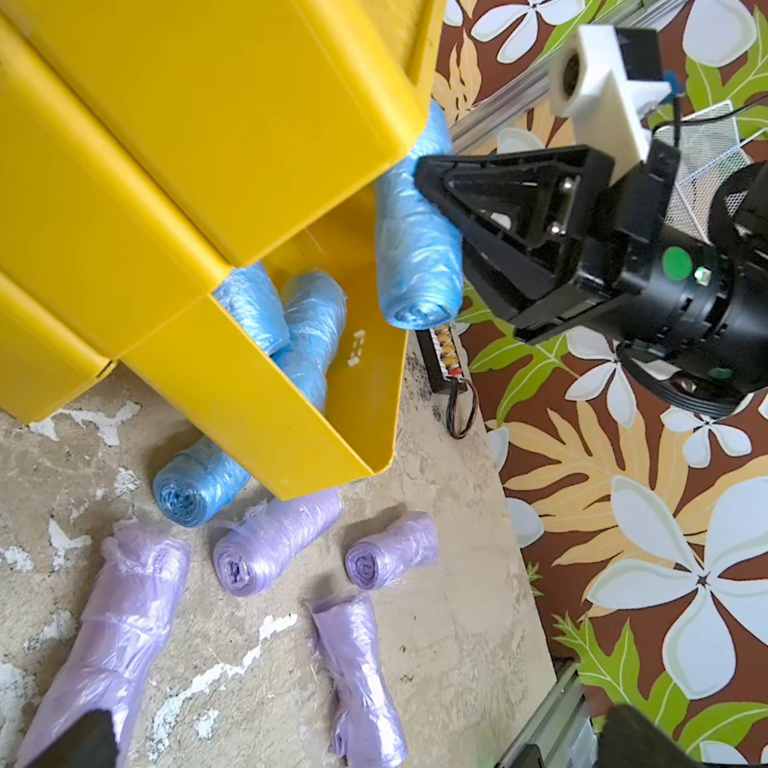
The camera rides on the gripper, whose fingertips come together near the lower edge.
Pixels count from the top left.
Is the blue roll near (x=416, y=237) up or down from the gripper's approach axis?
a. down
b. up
b
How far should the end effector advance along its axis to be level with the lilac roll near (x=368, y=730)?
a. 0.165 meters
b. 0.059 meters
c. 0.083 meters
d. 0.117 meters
a
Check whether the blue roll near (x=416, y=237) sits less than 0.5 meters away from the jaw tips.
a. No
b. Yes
b
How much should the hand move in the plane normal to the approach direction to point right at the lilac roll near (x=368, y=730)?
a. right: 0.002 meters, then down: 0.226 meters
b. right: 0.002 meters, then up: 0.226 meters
a
